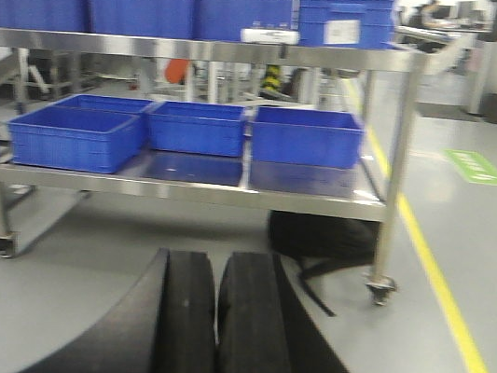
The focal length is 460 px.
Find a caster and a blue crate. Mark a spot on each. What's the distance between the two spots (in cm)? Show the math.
Caster: pixel (381, 290), depth ~ 170.3 cm
Blue crate: pixel (288, 136), depth ~ 167.9 cm
Difference across the image ~ 66.1 cm
Depth difference = 170.3 - 167.9 = 2.4 cm
Total distance = sqrt(difference across the image**2 + depth difference**2) = sqrt(66.1**2 + 2.4**2) = 66.1 cm
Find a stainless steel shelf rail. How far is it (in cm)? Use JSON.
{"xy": [384, 215], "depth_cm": 149.3}
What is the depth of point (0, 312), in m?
1.60
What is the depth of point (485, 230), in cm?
243.6
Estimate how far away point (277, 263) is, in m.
0.11
